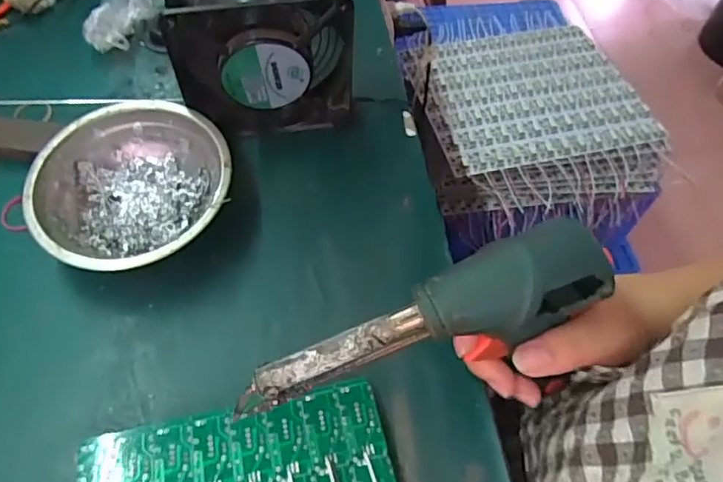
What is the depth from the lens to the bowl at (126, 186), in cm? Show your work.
Edges: (23, 185), (230, 185)
Actual size across the line of sight: about 13.9 cm
Size in the image = 230 - 23 = 207 px
Focal length: about 540 px
Depth = focal length * actual size / size in the image = 540 * 13.9 / 207 = 36.3 cm
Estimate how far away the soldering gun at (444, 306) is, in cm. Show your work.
Edges: (238, 411), (593, 234)
Actual size across the line of sight: about 18.4 cm
Size in the image = sqrt((593 - 238)^2 + (411 - 234)^2) = 397 px
Depth = focal length * actual size / size in the image = 540 * 18.4 / 397 = 25.0 cm
